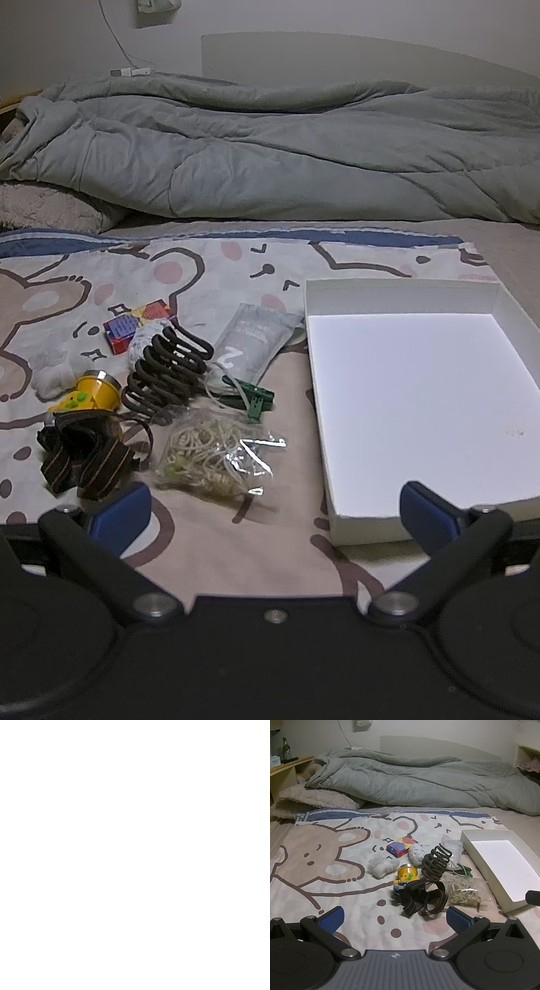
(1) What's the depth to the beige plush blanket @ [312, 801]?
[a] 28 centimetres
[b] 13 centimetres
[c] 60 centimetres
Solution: c
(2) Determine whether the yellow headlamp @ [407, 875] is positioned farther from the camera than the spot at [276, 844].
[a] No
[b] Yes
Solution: a
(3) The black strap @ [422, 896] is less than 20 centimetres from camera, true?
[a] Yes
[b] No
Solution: b
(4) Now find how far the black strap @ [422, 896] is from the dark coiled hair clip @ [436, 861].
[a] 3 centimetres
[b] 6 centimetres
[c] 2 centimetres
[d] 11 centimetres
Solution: d
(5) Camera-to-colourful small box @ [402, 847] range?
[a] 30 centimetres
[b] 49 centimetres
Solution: b
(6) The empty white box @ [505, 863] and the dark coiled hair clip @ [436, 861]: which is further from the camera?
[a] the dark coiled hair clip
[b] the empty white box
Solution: b
